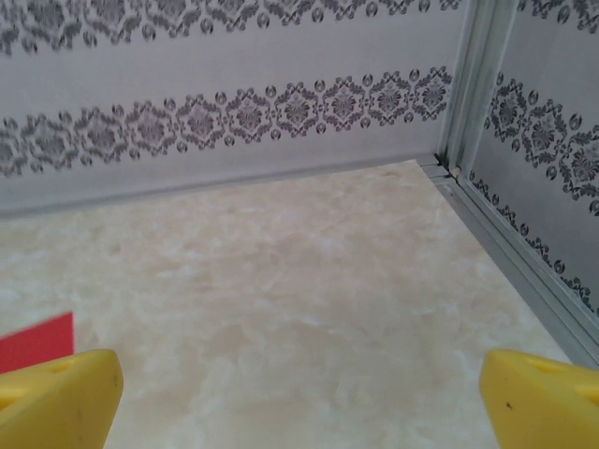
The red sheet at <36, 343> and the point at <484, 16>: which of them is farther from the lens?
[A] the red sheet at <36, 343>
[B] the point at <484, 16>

B

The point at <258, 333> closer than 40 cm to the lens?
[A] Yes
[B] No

A

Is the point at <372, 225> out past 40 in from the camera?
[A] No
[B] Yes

A

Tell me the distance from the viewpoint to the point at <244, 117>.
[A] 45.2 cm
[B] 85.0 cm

A

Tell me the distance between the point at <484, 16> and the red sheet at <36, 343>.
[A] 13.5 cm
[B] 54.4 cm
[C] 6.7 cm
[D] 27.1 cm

B

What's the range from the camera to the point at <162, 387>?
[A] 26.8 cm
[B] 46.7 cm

A

